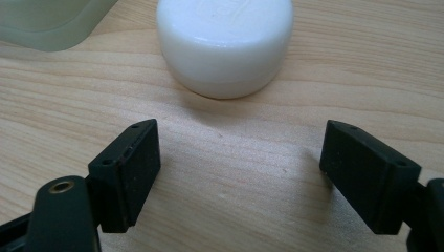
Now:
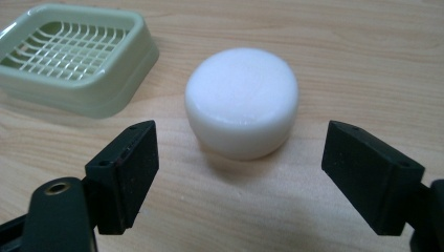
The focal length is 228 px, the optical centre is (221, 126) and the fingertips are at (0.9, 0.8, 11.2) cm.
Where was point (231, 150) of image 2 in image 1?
[212, 80]
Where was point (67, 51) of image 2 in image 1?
out of view
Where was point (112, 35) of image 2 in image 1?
out of view
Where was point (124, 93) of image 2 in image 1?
[81, 22]
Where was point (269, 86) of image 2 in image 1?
[259, 5]
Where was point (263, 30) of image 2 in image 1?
out of view
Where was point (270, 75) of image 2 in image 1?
out of view
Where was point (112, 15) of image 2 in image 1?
out of view
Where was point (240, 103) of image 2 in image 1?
[224, 20]
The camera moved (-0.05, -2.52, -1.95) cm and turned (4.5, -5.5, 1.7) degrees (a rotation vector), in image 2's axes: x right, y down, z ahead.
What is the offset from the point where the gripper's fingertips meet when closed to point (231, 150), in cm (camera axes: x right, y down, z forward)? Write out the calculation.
In image 1: (212, 80)
Lens distortion: small
Without the rotation = (212, 80) rotated by (-4.5, 5.5, -1.7) degrees = (233, 98)
Shift in y = 98 - 150 = -52 px
Pixels from centre = 98 - 126 = -28 px
Depth = (focal length * move down - pixels from centre * move ahead) / shift = (228 * (-2.52) - (-28) * (-1.95)) / (-52) = (-574.56 - 54.6) / (-52) = -629.16 / (-52) = 12.1 cm
Right of the camera = (x - centre x) * depth / focal length = (231 - 221) * 12.1 / 228 = 0.5 cm
Down from the camera = (y - centre y) * depth / focal length = (150 - 126) * 12.1 / 228 = 1.3 cm
From the fingertips = (right, down, depth) - fingertips = (0.5, 1.3, 12.1) - (0.9, 0.8, 11.2) = (-0.4, 0.5, 0.9) cm
If I closed now, would that point be between the fingertips? maybe
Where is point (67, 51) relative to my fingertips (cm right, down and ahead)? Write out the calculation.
In image 1: out of view, so can't triangulate
Depth by eye: about 19.6 cm
Right of the camera = (x - centre x) * depth / focal length = (67 - 221) * 19.6 / 228 = -13.2 cm
Down from the camera = (y - centre y) * depth / focal length = (51 - 126) * 19.6 / 228 = -6.4 cm
From the fingertips = (right, down, depth) - fingertips = (-13.2, -6.4, 19.6) - (0.9, 0.8, 11.2) = (-14.1, -7.2, 8.4) cm
If I closed now, would that point be between the fingertips? no
